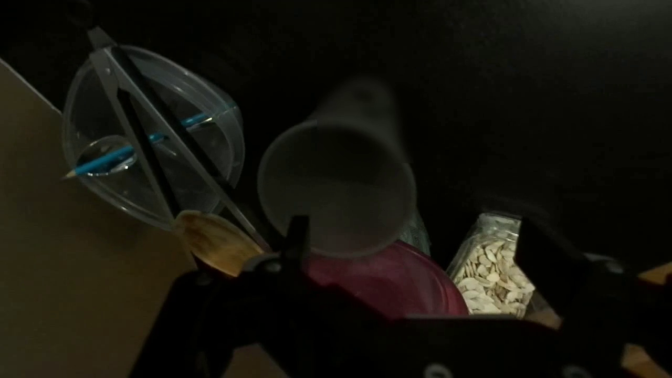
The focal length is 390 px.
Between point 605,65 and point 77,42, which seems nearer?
point 605,65

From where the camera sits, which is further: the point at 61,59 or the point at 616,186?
the point at 61,59

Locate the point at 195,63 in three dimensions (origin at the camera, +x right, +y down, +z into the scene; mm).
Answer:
(-146, -129, 392)

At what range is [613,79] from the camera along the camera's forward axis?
333 mm

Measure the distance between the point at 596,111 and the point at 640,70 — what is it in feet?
0.143

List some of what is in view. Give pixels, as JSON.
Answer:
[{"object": "clear container", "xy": [157, 136]}]

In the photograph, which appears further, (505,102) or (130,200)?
(130,200)

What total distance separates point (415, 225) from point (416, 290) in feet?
0.301

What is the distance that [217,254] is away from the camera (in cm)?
29.5

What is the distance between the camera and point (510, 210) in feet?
1.359

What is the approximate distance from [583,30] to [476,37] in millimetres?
84

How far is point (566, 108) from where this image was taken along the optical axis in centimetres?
35.2

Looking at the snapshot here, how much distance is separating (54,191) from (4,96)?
0.387 feet

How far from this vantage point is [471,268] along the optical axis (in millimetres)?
422

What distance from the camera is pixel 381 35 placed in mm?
348

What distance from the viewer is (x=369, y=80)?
37.0 cm

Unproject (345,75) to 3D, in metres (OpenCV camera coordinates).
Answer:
(0.007, -0.111, 0.372)

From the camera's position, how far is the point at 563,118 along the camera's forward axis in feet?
1.171
